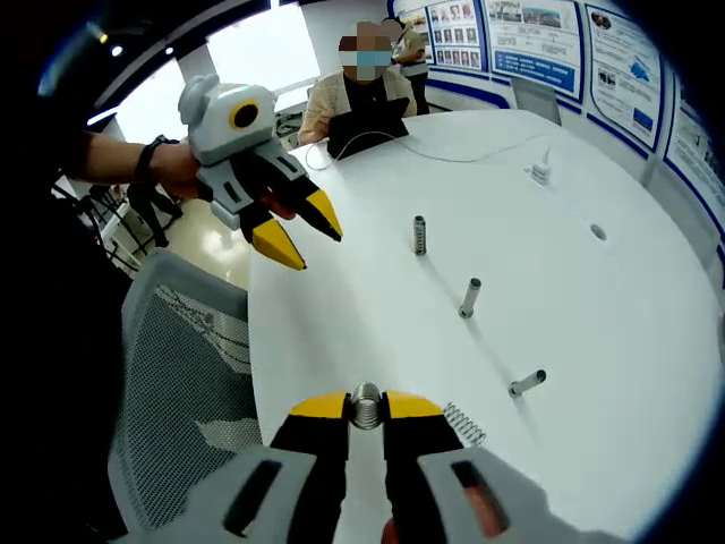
Question: depth of the loose spring at (462,423)
Give it in m.
Answer: 0.181 metres.

Question: depth of point (489,444)
Give it in m.
Answer: 0.161 metres.

Question: depth of point (461,146)
Give it in m.
Answer: 0.487 metres.

Question: depth of point (529,434)
Give it in m.
Answer: 0.155 metres.

